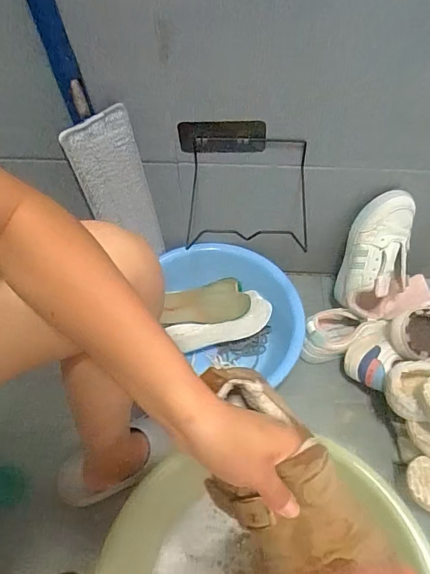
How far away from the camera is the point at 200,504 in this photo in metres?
0.626

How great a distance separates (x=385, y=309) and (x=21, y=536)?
2.387ft

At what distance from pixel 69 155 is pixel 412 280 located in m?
0.637

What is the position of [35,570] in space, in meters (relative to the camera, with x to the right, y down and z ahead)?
(-0.273, 0.433, 0.630)

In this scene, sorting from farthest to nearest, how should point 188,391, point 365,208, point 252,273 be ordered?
point 252,273 → point 365,208 → point 188,391

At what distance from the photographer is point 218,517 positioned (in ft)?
2.037

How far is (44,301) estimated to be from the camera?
320 mm

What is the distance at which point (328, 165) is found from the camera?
2.181 ft

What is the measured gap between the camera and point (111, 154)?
600mm

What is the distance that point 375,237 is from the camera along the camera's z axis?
69.4 cm

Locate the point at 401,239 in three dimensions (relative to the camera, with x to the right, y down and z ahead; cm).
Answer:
(31.9, -8.0, 69.2)

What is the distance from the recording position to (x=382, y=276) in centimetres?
68.7

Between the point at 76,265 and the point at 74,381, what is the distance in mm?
205

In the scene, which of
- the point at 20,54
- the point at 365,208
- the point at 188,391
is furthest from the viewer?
the point at 365,208

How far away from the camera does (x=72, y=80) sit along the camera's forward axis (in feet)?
1.744

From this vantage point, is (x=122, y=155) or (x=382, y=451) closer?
(x=122, y=155)

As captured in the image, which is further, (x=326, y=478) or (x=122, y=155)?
(x=122, y=155)

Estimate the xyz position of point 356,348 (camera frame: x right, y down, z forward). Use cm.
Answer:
(25.4, 11.1, 72.6)

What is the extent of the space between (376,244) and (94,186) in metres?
0.469

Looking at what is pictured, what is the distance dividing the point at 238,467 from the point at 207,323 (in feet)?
1.722

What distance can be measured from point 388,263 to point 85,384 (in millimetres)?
519

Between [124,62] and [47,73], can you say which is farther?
[124,62]

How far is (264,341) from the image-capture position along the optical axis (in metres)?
0.817
